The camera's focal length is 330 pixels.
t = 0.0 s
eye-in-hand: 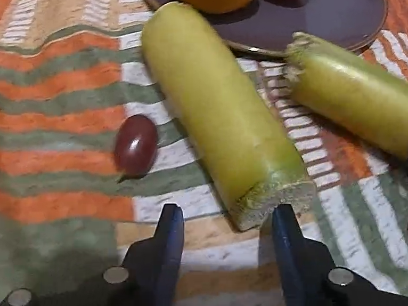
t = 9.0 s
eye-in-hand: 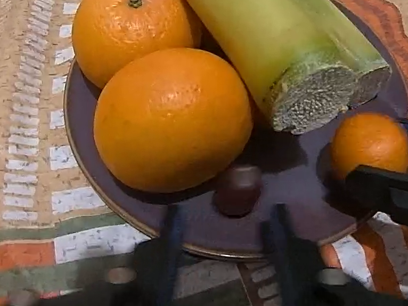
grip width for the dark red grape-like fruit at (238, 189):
0.018 m
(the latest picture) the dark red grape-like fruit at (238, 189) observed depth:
0.127 m
